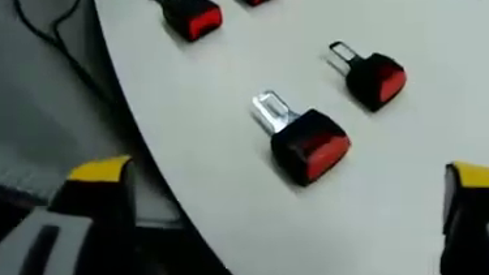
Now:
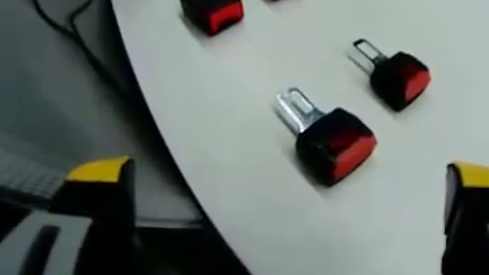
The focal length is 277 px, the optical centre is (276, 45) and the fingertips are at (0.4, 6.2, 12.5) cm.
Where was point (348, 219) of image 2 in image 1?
[325, 219]
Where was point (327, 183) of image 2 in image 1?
[302, 183]
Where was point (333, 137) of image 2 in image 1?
[306, 138]
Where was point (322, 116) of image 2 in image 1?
[296, 117]
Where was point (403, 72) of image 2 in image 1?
[379, 73]
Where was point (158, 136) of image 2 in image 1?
[140, 139]
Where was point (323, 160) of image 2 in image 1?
[297, 161]
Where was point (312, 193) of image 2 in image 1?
[287, 193]
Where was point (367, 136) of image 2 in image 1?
[340, 136]
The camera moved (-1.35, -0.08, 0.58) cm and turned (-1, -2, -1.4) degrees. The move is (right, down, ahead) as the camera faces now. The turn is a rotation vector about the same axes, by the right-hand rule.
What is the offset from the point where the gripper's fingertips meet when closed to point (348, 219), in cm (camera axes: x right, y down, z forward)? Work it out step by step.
In image 1: (325, 219)
Lens distortion: too large to triangulate
Depth ≈ 16.5 cm
Right of the camera ≈ 5.2 cm
Down from the camera ≈ 12.5 cm
From the fingertips = (right, down, depth) − fingertips = (5.2, 12.5, 16.5) − (0.4, 6.2, 12.5) = (4.8, 6.3, 4.0) cm
Between the fingers? no
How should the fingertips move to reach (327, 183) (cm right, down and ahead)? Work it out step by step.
In image 1: (302, 183)
Lens distortion: too large to triangulate
Depth ≈ 18.2 cm
Right of the camera ≈ 3.8 cm
Down from the camera ≈ 10.1 cm
From the fingertips = (right, down, depth) − fingertips = (3.8, 10.1, 18.2) − (0.4, 6.2, 12.5) = (3.4, 3.9, 5.7) cm
Between the fingers? no
